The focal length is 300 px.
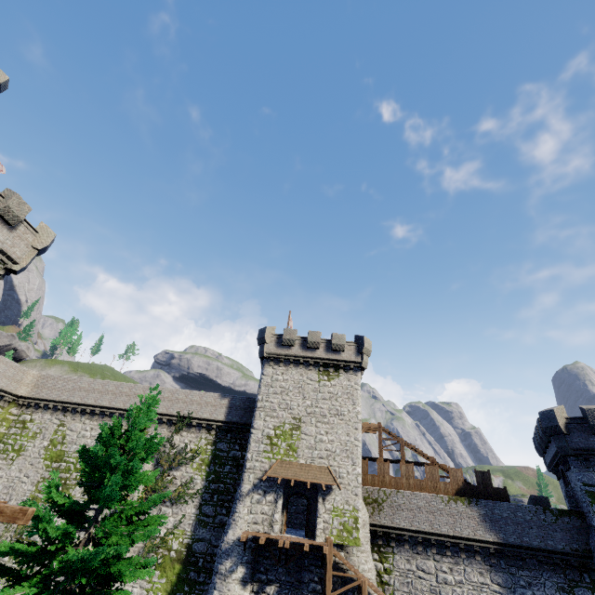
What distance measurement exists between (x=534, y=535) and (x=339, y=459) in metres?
14.6

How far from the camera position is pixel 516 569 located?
21.4m

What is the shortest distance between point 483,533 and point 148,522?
81.4ft

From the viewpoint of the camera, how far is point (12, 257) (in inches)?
810

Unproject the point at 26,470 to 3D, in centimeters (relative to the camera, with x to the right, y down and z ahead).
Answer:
(-2488, 1592, 2731)

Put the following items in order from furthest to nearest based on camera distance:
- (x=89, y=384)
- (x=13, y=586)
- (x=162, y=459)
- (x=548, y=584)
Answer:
(x=89, y=384) > (x=162, y=459) > (x=548, y=584) > (x=13, y=586)

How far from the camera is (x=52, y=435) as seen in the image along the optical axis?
95.1 ft

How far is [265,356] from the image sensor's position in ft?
98.8

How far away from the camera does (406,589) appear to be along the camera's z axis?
22188 mm

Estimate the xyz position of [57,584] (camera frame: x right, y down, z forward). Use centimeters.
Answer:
(-694, 828, 859)

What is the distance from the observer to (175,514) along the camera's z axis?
1006 inches

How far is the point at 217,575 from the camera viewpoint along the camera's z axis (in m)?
21.0

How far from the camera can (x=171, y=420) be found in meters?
29.8

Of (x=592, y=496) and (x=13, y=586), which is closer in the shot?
(x=13, y=586)

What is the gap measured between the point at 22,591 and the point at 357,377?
81.9 ft

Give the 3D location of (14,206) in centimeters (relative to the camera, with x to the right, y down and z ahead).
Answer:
(-1893, -606, 1989)

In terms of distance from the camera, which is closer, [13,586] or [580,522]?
[13,586]

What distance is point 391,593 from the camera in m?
22.3

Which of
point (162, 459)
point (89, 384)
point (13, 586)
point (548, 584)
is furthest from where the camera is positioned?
point (89, 384)

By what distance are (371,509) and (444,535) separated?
18.3 feet

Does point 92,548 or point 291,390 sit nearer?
point 92,548

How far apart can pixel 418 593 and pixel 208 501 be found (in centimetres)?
1767

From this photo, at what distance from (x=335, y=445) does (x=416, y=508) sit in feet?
26.1
